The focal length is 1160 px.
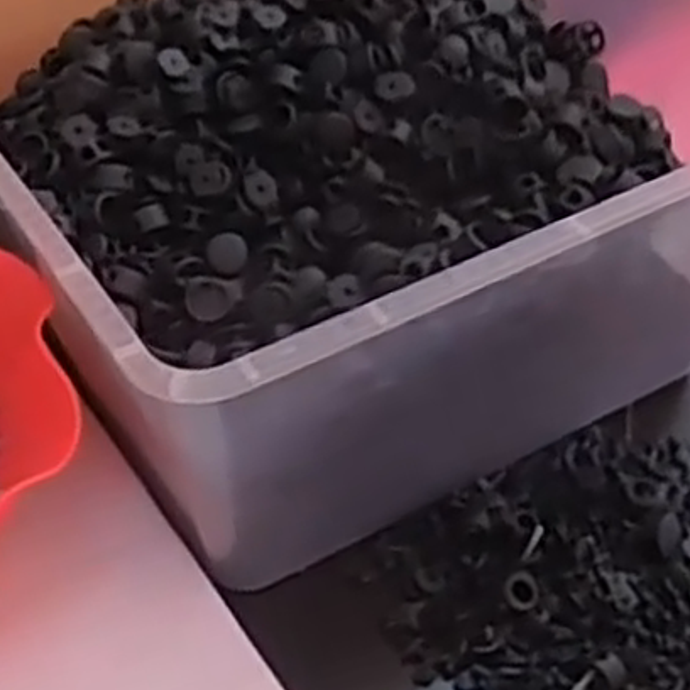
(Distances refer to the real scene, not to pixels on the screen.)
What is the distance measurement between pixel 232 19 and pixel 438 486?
0.22 m

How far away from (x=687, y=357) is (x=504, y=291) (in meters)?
0.16

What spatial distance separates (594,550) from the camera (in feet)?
1.44

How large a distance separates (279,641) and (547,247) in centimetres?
17.4

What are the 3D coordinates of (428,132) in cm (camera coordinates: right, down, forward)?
(3.4, -8.6, 48.6)

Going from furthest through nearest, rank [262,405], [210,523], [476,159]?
[476,159], [210,523], [262,405]

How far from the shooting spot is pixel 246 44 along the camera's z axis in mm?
504

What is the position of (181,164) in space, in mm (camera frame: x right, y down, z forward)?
(-67, -73, 477)

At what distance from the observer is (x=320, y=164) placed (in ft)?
1.59

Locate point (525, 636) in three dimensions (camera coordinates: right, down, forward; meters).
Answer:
(0.064, 0.105, 0.418)

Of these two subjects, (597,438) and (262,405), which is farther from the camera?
(597,438)

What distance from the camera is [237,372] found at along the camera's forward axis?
328 mm

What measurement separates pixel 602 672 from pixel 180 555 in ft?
0.52

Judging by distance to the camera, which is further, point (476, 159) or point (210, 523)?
point (476, 159)

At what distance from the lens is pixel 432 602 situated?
0.43 m

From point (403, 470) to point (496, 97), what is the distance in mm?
157

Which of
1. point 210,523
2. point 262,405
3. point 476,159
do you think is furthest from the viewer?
point 476,159

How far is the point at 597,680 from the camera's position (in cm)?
40.2

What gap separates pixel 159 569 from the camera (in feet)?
1.41

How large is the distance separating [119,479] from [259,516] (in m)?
0.08

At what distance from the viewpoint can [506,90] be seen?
47.9cm

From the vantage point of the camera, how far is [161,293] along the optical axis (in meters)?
0.43
